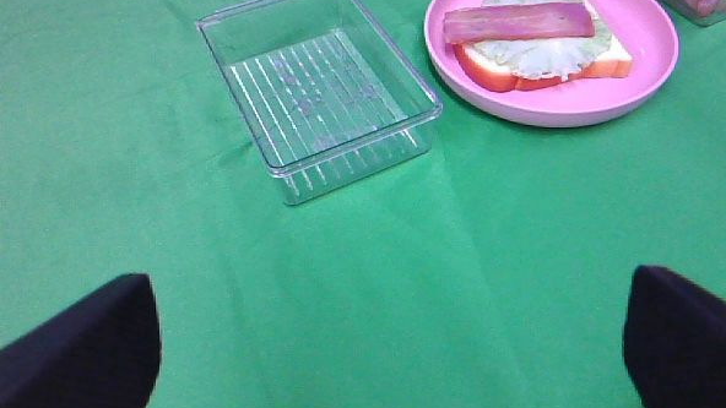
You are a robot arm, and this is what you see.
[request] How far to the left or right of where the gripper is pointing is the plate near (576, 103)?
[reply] right 157 mm
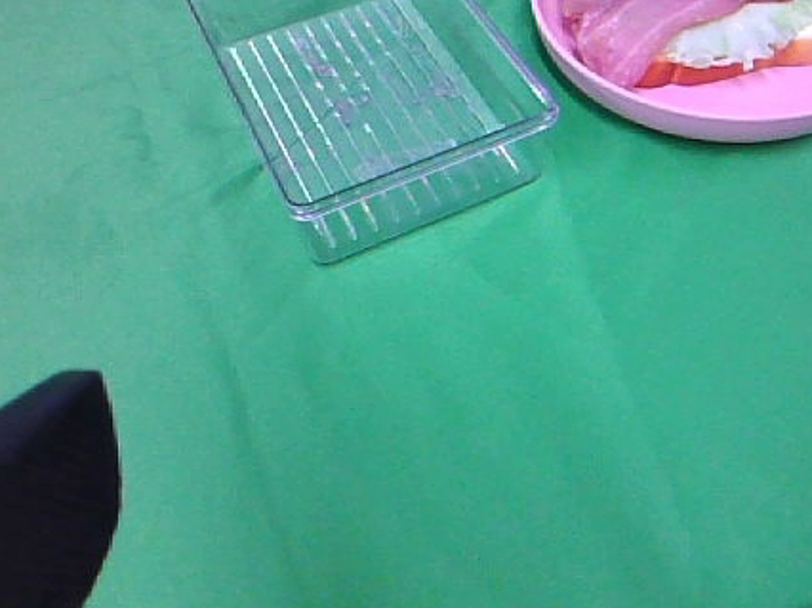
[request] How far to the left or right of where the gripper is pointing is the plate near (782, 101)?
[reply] right 165 mm
